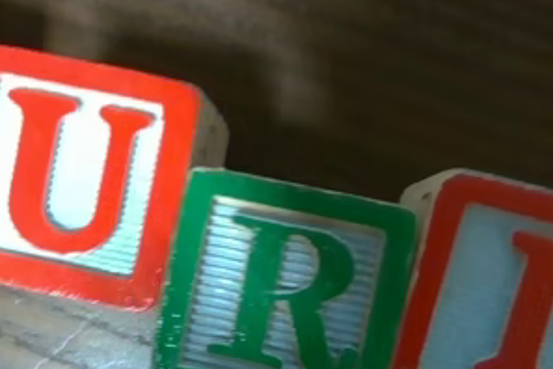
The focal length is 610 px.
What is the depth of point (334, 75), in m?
0.10
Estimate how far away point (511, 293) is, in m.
0.07
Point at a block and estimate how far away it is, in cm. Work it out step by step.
Pixel: (291, 261)
Opposite edges: (170, 270), (398, 316)
Size in the image = √((398 − 170)² + (316 − 270)²) = 233 px
True size ≈ 2.9 cm
Distance from the camera = focal length × true size / size in the image = 610 × 2.9 / 233 = 7.6 cm
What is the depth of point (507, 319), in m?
0.07
